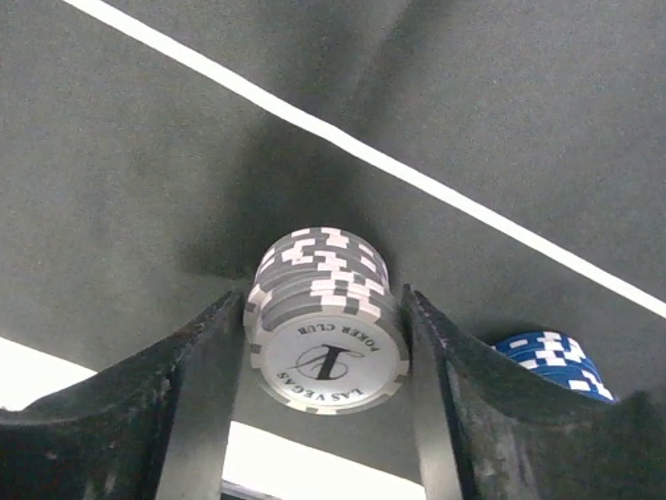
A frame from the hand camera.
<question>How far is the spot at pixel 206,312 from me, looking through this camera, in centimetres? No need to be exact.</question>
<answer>Around 13 centimetres</answer>
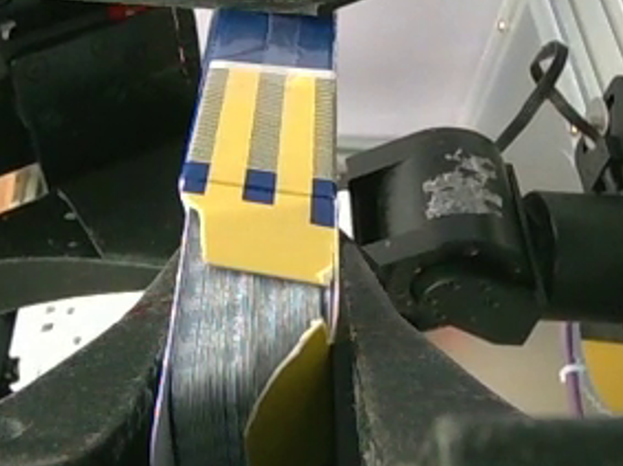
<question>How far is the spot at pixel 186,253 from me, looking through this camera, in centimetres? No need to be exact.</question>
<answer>Around 11 centimetres</answer>
